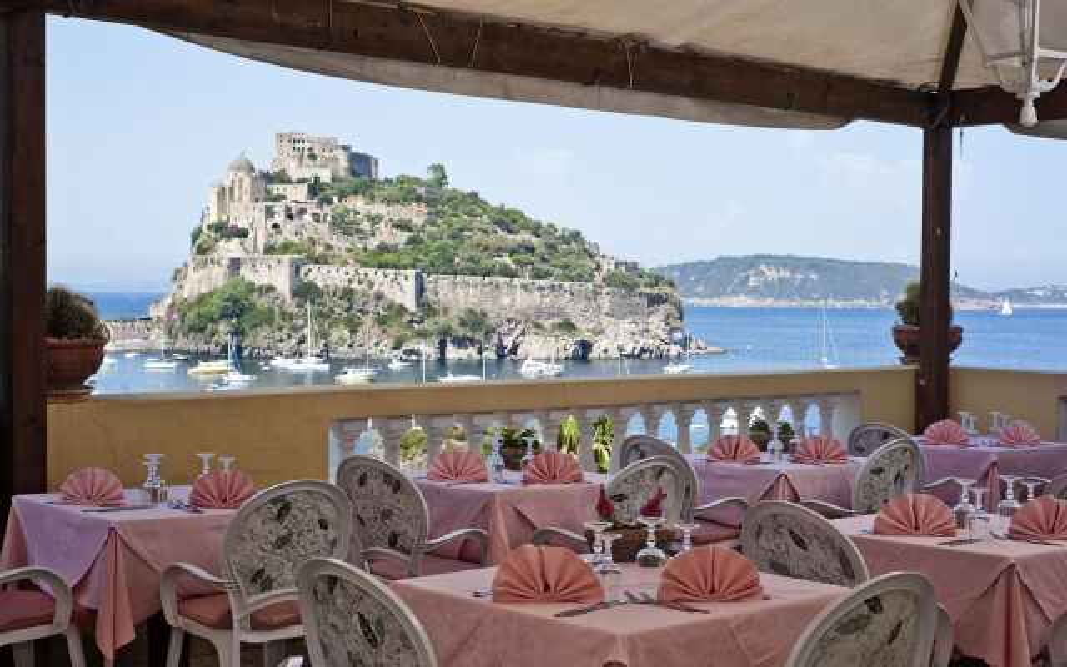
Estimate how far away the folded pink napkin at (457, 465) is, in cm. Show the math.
Edge pixels: (427, 472), (488, 472)
Actual span ~ 25.0 cm
Span in pixels = 488 - 427 = 61 px
Focal length ~ 1500 px
Distance from the camera = focal length * actual span / span in pixels = 1500 * 25.0 / 61 = 614.8 cm
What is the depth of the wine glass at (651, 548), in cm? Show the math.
Edge pixels: (651, 516), (651, 567)
Actual span ~ 13.5 cm
Span in pixels = 567 - 516 = 51 px
Distance from the camera = focal length * actual span / span in pixels = 1500 * 13.5 / 51 = 397.1 cm
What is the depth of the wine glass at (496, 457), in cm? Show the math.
Edge pixels: (491, 437), (499, 483)
Actual span ~ 19.7 cm
Span in pixels = sqrt((499 - 491)**2 + (483 - 437)**2) = 47 px
Distance from the camera = focal length * actual span / span in pixels = 1500 * 19.7 / 47 = 628.7 cm
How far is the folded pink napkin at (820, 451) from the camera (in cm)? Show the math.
Edge pixels: (792, 454), (846, 451)
Actual span ~ 24.9 cm
Span in pixels = sqrt((846 - 792)**2 + (454 - 451)**2) = 54 px
Distance from the camera = focal length * actual span / span in pixels = 1500 * 24.9 / 54 = 691.7 cm
